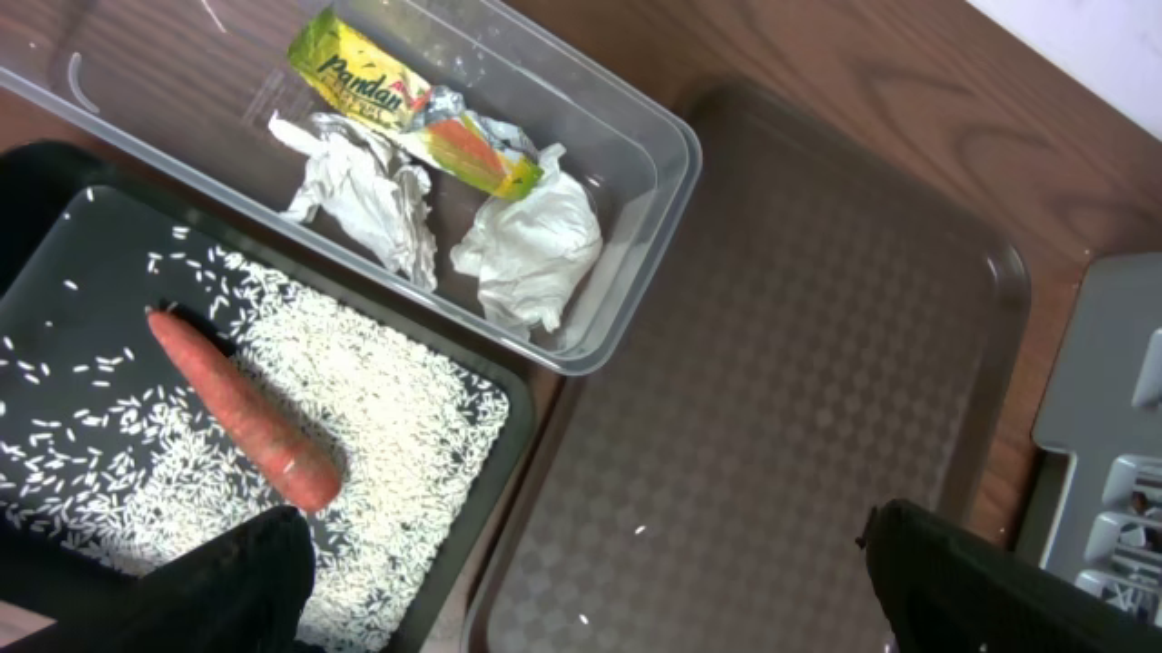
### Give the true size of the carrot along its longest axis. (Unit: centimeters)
12.4 cm

